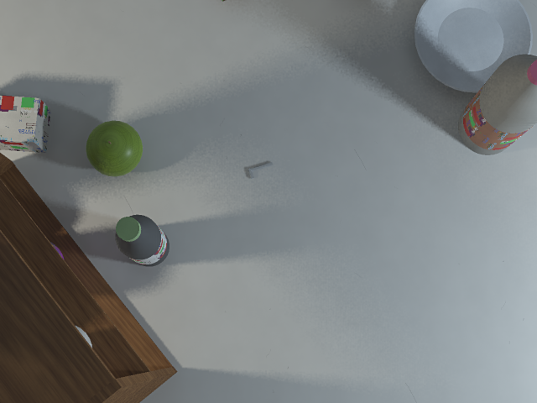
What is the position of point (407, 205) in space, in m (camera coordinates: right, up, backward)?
(0.209, -0.006, -1.485)

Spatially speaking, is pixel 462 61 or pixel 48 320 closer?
pixel 48 320

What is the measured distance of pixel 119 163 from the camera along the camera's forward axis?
1427mm

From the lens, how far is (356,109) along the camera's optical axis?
150.6 centimetres

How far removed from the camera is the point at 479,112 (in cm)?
135.7

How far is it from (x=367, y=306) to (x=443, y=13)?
464 millimetres

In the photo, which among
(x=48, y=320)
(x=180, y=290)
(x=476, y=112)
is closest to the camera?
(x=48, y=320)

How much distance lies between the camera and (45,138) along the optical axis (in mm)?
1485

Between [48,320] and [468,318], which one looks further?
[468,318]

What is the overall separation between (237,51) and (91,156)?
280 mm

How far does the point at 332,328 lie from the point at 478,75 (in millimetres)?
444

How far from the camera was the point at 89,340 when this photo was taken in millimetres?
1141

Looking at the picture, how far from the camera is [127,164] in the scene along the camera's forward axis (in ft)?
4.708

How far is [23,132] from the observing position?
142.2cm

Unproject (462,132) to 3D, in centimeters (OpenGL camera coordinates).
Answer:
(29.1, 10.4, -147.6)

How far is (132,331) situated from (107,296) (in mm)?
63

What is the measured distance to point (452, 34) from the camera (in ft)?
4.983

